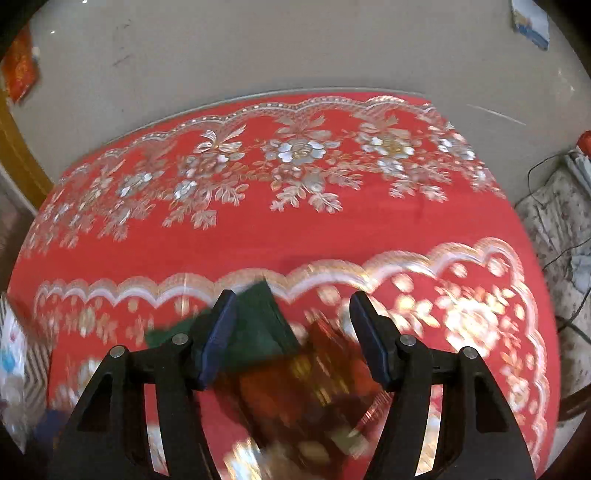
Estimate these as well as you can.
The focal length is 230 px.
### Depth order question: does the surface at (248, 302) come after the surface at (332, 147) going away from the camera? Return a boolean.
False

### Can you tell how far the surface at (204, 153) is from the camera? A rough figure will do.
24 cm.

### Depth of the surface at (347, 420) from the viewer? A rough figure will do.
9 cm.

